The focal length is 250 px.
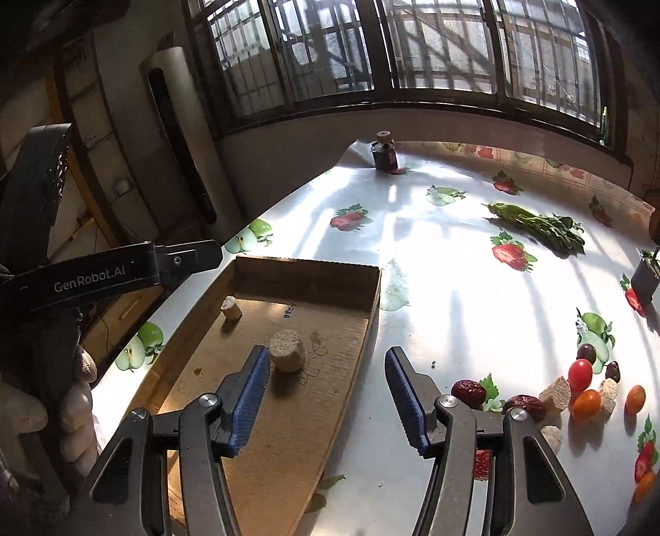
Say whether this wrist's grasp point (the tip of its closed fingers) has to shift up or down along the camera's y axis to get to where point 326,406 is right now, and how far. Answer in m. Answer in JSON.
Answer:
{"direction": "down", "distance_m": 0.068}

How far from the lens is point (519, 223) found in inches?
12.52

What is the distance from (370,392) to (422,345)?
0.067 metres

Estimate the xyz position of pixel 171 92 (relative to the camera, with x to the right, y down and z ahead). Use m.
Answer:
(-1.028, -1.275, 1.074)

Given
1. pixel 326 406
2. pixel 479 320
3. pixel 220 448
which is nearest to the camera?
pixel 220 448

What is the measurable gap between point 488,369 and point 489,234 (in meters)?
0.222

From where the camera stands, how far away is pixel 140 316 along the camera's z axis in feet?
4.475

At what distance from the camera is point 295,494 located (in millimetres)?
146

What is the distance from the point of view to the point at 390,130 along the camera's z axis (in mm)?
1045

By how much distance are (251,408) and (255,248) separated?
1.124 feet

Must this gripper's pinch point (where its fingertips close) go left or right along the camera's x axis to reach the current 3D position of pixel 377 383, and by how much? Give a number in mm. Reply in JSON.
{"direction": "right", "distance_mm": 44}

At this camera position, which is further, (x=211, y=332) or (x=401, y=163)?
(x=401, y=163)

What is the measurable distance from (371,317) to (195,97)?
194.1 centimetres

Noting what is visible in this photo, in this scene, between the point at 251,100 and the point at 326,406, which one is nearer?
the point at 326,406

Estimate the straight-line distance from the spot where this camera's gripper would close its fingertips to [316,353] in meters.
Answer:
0.115

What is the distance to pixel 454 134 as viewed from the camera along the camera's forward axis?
2.936ft

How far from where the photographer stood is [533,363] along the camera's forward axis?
17.3 centimetres

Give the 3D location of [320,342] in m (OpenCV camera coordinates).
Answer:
(-0.006, 0.058, 0.248)

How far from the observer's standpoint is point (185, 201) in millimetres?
1647

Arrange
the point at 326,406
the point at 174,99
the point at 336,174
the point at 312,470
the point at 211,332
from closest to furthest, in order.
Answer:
the point at 312,470 → the point at 326,406 → the point at 211,332 → the point at 336,174 → the point at 174,99

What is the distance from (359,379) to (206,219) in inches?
75.13

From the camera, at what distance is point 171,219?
1.619 meters

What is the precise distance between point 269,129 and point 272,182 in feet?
1.316

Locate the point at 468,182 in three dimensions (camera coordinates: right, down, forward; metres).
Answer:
(0.303, -0.218, 0.447)

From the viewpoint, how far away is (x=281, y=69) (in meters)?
1.122

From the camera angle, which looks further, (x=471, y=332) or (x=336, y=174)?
(x=336, y=174)

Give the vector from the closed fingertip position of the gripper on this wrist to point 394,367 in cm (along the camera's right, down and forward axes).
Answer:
(2.8, -0.1, -2.8)
